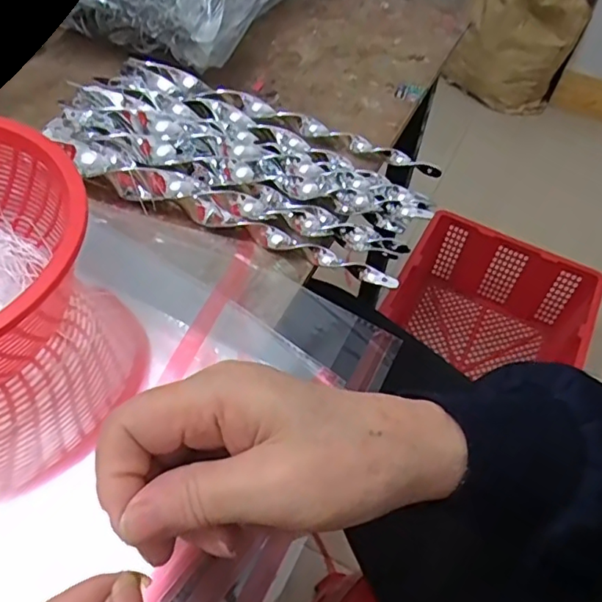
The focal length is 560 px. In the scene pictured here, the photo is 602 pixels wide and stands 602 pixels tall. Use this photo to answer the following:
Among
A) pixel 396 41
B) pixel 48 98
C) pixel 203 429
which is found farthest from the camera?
pixel 396 41

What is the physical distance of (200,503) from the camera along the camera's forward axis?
0.194 meters

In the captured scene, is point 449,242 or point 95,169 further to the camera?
point 449,242

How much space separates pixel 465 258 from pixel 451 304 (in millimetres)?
116

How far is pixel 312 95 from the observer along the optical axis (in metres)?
0.523

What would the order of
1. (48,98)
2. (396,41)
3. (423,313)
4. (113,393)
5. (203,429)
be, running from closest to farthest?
(203,429) → (113,393) → (48,98) → (396,41) → (423,313)

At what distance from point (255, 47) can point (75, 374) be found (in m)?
0.390

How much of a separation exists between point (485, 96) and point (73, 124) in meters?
1.787

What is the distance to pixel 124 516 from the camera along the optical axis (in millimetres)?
192

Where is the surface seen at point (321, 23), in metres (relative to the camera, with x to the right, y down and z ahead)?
(0.022, -0.299, 0.609)

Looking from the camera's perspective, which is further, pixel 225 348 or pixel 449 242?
pixel 449 242

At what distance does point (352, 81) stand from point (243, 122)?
0.425ft

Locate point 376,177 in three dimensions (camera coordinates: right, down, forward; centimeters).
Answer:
(5.9, -9.5, 43.5)

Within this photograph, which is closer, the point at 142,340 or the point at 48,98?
the point at 142,340

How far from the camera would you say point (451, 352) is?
127.4 cm

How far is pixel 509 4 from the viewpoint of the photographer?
1751mm

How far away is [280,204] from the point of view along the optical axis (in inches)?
16.60

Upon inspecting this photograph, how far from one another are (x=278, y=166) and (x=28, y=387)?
0.754ft

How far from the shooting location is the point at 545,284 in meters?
1.254

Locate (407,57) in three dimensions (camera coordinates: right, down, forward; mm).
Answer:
(109, -248, 575)

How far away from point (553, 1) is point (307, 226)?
1.758 meters

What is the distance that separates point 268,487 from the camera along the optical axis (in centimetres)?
19.1

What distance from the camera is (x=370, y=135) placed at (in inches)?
19.37
